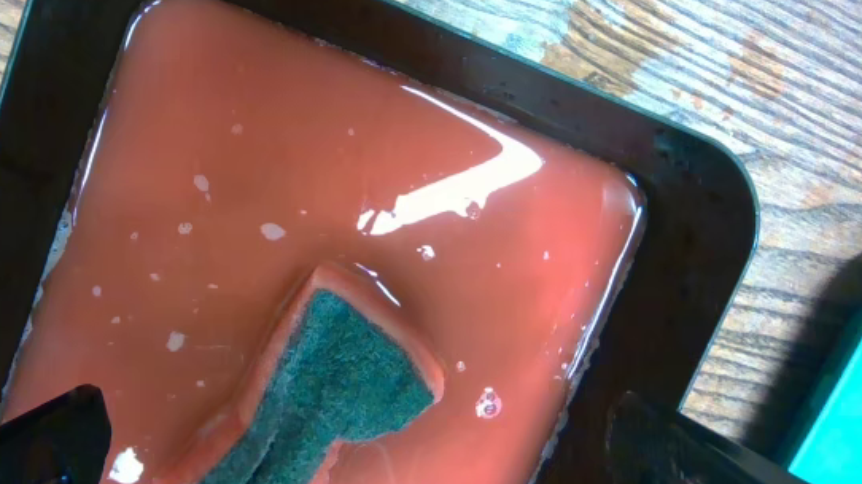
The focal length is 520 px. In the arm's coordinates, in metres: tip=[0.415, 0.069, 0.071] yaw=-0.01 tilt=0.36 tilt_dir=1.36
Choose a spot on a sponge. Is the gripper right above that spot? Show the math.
Sponge: pixel (345, 376)
Going straight down, the gripper lands at: (343, 340)
Error right in the image ≈ 0.001 m
Error up in the image ≈ -0.010 m
Image right, in the arm's axes = (cos(yaw), sin(yaw)) = (cos(-0.01), sin(-0.01)) = (1.000, -0.010)
Image up, in the arm's axes = (-sin(yaw), cos(yaw)) = (0.010, 1.000)
Move = error right · image right + error up · image up = 0.001 · (1.000, -0.010) + (-0.010) · (0.010, 1.000) = (0.001, -0.010) m
Target = tip + move = (0.415, 0.069) + (0.001, -0.010) = (0.416, 0.059) m
Distance to move = √(0.001² + (-0.010)²) = 0.010 m
Lined up (within 0.02 m)? 0.010 < 0.02, so yes
